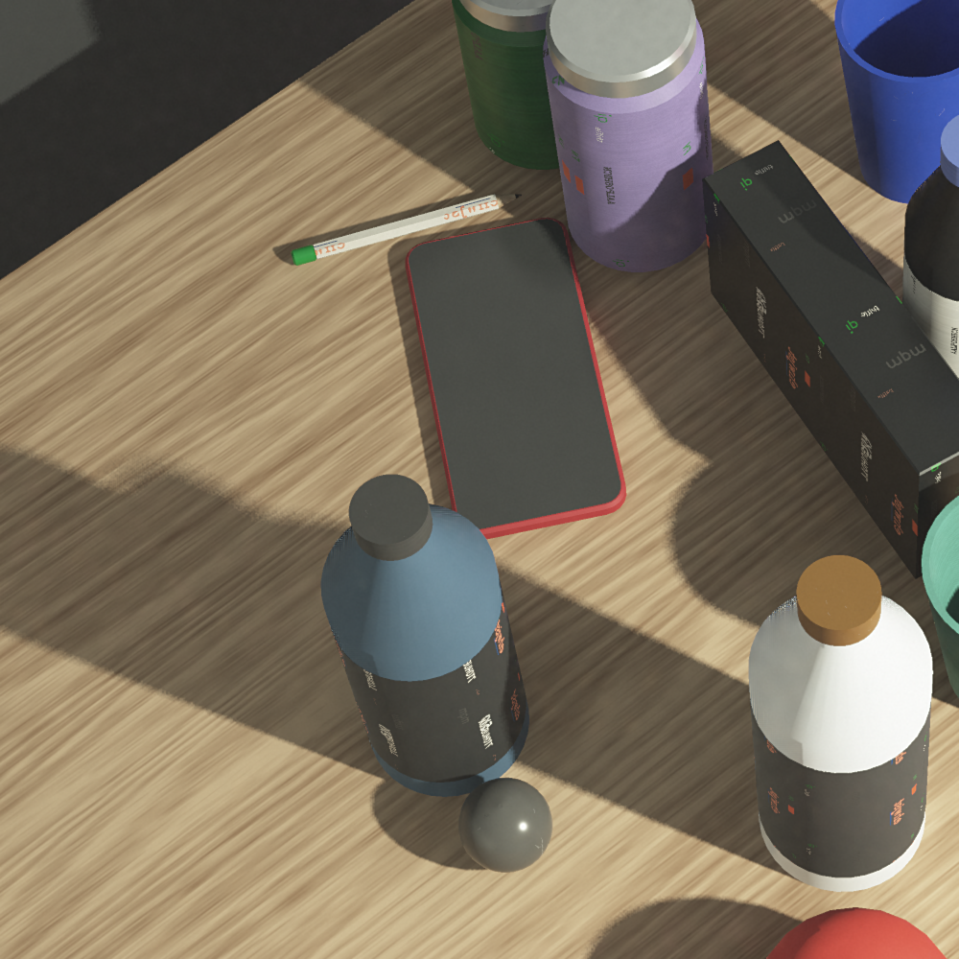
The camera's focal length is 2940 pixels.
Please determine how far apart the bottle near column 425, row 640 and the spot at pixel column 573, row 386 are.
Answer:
0.8 ft
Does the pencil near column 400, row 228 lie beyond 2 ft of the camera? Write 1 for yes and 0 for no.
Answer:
1
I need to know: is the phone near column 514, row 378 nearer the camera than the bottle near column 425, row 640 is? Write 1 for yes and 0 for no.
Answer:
0
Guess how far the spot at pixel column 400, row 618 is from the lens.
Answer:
3.7 ft
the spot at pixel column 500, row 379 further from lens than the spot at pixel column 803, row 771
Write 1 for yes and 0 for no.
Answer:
1
